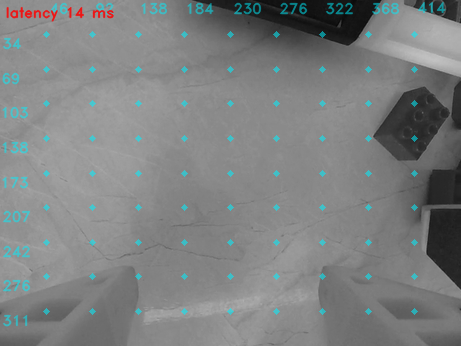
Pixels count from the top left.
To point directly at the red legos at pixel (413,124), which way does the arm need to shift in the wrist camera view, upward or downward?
Up
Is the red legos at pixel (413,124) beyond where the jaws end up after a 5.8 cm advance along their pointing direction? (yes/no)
Yes
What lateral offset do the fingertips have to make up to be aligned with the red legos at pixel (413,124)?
14.1 cm to the right
